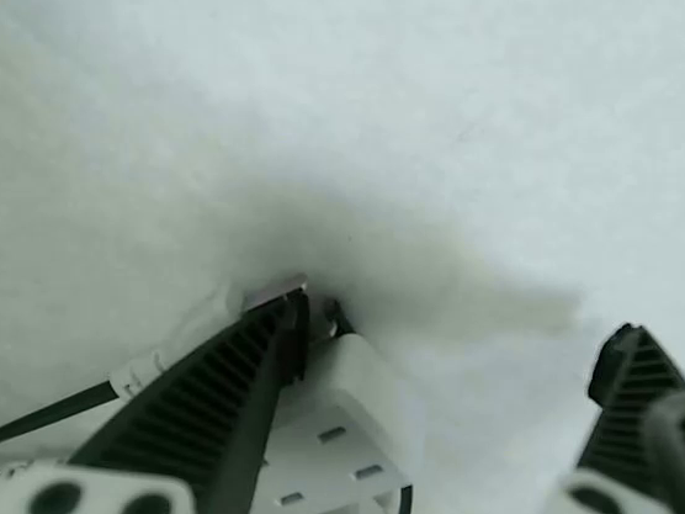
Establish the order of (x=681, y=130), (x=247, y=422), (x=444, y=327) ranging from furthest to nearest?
1. (x=444, y=327)
2. (x=681, y=130)
3. (x=247, y=422)

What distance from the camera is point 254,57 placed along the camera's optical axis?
0.11 meters

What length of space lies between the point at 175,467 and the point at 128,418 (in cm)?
1.1

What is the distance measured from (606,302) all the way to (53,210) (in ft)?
0.48

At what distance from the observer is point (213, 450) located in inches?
3.56

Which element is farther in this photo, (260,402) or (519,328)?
(519,328)

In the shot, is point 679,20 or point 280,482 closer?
point 679,20

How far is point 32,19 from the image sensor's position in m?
0.11

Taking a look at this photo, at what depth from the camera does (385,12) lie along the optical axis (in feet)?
0.36

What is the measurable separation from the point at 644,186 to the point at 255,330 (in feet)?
0.32

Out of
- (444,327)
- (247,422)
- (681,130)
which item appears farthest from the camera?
(444,327)

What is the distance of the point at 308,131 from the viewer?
0.404ft

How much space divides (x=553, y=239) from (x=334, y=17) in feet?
0.25

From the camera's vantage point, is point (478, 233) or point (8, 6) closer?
point (8, 6)

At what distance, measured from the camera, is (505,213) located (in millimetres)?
138

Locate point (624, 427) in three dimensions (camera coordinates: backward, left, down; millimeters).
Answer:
(-104, -50, 30)

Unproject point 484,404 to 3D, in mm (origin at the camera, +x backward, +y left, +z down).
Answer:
(-182, -45, 47)

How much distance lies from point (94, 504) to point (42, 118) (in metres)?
0.09

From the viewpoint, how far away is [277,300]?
0.442 ft

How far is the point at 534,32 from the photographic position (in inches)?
4.42

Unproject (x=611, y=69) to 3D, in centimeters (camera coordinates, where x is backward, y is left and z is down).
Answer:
(-11.7, -5.6, -3.9)

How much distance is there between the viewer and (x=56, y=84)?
0.377ft

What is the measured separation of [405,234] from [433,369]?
0.05 metres
